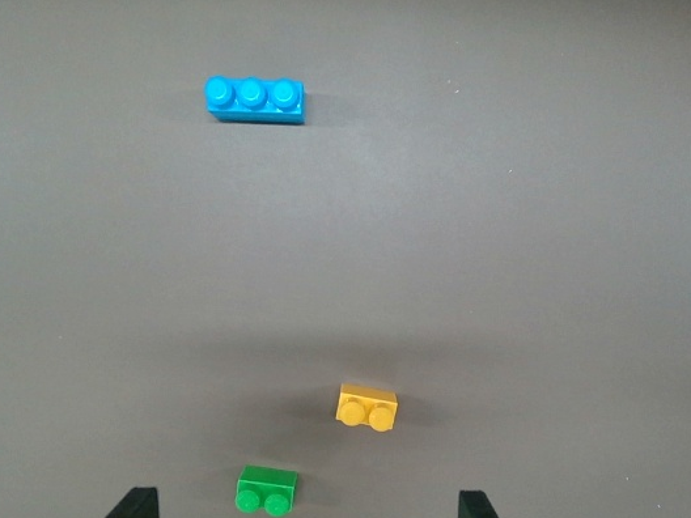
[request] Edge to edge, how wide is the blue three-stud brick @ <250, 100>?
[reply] 4.4 centimeters.
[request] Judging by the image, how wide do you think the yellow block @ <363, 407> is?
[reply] 4.0 centimeters.
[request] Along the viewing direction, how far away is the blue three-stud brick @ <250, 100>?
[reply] 48.8 centimeters.
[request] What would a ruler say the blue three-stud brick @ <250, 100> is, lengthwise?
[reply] 9.4 centimeters.
